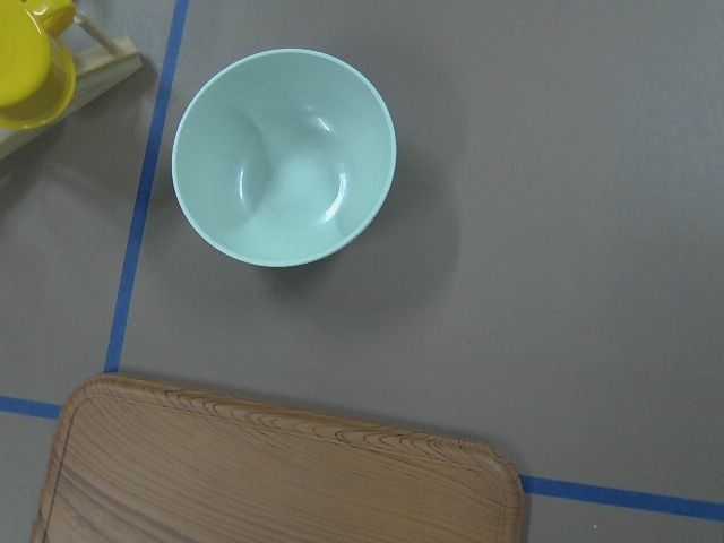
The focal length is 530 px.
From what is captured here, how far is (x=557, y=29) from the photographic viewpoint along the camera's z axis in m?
0.367

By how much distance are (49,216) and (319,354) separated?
225mm

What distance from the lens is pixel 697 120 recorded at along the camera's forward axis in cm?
34.6

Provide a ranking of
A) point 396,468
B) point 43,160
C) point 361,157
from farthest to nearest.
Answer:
point 43,160 → point 361,157 → point 396,468

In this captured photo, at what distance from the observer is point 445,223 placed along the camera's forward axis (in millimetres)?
352

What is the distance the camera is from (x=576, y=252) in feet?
1.114

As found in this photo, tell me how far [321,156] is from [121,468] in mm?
242

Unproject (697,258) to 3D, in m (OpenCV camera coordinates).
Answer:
(0.211, -0.010, 0.331)

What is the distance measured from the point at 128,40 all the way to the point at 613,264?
1.220 feet

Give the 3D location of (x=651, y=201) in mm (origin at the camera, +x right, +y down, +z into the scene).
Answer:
(187, -47, 340)

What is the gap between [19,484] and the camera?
0.351 metres

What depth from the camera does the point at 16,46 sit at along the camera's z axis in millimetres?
300

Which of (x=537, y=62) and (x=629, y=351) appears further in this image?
(x=537, y=62)

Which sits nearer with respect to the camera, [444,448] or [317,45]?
[444,448]

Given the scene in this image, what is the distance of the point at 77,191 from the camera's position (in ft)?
1.259

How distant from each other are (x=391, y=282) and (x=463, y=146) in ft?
0.346

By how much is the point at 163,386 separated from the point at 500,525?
22.8 centimetres

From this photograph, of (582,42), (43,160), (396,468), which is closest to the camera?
(396,468)

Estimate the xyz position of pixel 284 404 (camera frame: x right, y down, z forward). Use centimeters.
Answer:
(-5.1, 8.4, 34.2)

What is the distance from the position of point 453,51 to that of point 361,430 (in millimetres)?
267

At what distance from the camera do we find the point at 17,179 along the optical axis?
391mm

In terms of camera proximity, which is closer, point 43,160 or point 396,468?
point 396,468

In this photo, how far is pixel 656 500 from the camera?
310 mm
